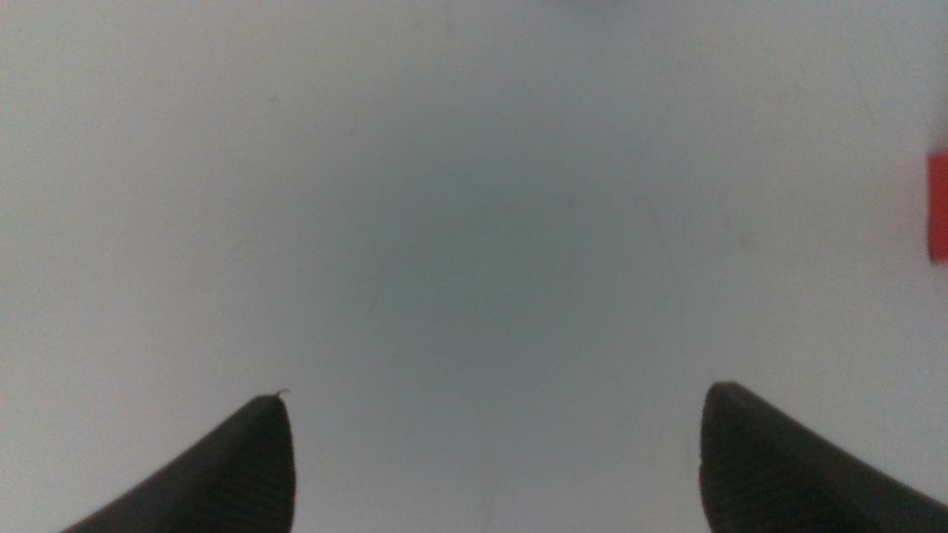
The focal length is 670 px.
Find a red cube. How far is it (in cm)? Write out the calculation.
Position in the image: (939, 208)
Opposite edges: (937, 151), (937, 262)
Span in pixels = 262 - 151 = 111 px
Physical span ≈ 5.4 cm
Distance from the camera = focal length × physical span / span in pixels = 670 × 5.4 / 111 = 32.6 cm
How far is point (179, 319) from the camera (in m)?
0.293
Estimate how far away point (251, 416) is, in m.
0.105
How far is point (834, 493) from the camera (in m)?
0.080
